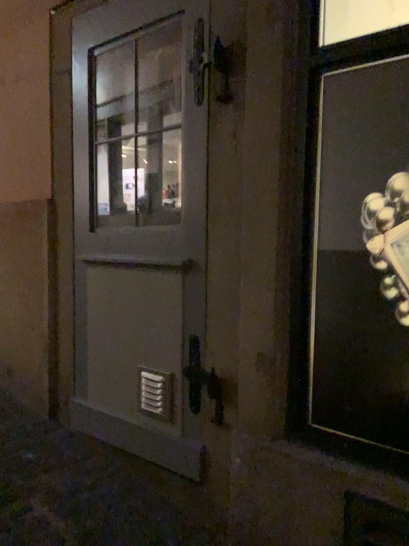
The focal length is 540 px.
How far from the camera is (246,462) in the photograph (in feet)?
5.87

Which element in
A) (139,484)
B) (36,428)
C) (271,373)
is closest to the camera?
(271,373)

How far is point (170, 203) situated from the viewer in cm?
217

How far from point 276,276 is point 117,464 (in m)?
1.17

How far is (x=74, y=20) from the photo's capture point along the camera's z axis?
2.46m

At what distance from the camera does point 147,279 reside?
85.4 inches

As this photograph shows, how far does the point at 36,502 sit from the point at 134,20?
1922 mm

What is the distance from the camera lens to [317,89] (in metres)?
1.68

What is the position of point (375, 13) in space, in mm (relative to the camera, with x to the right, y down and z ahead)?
(672, -1021, 2149)

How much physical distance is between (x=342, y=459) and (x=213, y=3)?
60.9 inches

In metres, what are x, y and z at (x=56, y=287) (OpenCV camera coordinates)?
(-0.73, 0.07, 2.64)

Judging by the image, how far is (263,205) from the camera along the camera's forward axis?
1735 millimetres

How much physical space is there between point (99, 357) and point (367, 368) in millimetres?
2544

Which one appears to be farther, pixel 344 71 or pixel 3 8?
pixel 3 8

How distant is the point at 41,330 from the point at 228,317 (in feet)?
4.14

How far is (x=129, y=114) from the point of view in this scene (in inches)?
91.7

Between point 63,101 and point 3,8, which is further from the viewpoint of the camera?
point 3,8

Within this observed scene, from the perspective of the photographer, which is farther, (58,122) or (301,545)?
(58,122)

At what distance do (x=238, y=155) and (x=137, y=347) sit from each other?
2.97 ft

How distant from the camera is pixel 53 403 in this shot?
268 centimetres

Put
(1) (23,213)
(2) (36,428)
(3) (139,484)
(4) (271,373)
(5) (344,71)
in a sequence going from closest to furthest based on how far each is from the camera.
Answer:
(5) (344,71), (4) (271,373), (3) (139,484), (2) (36,428), (1) (23,213)

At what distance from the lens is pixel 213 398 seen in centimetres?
196

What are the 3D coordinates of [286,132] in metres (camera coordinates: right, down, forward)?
(0.25, -0.43, 1.68)
